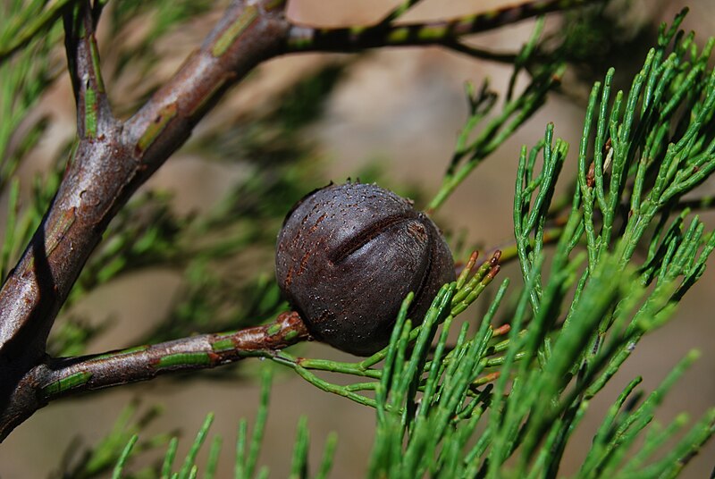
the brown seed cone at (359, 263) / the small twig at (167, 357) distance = 28 mm.
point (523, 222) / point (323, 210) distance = 25 mm.
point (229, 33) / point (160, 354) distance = 50 mm.
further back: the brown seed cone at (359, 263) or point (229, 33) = Point (229, 33).
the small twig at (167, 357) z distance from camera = 138 mm.
